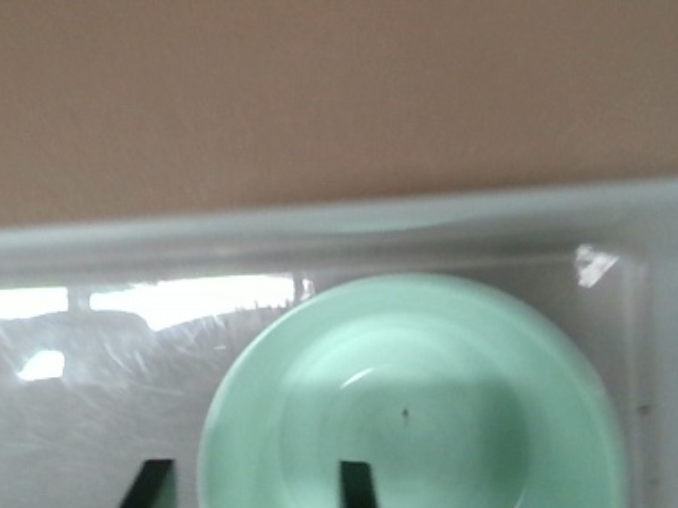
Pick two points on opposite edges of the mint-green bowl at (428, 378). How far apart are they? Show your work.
Real size ≈ 12.2 cm
Opposite edges: (203, 507), (607, 403)
Size in the image = sqrt((607 - 203)^2 + (507 - 403)^2) = 417 px
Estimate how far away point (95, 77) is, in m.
0.254
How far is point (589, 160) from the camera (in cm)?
24.1
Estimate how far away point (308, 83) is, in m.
0.248
